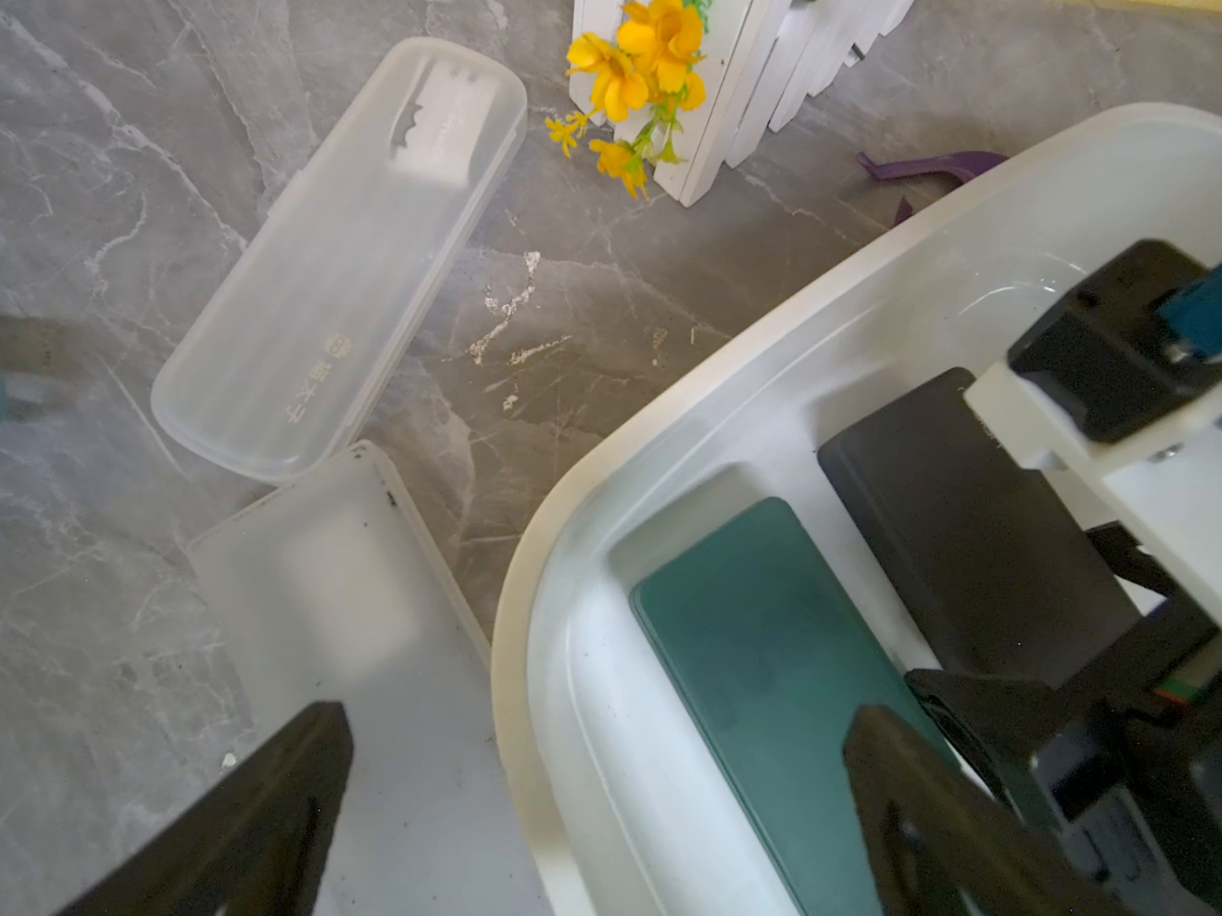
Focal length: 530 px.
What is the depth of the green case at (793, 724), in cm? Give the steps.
Physical size: about 7.2 cm
Opposite edges: (719, 765), (895, 668)
Size in pixels = sqrt((895 - 719)^2 + (765 - 668)^2) = 201 px
Distance = focal length * physical size / size in pixels = 530 * 7.2 / 201 = 19.0 cm
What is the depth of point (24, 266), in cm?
23.0
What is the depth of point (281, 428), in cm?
21.2
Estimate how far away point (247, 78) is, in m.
0.270
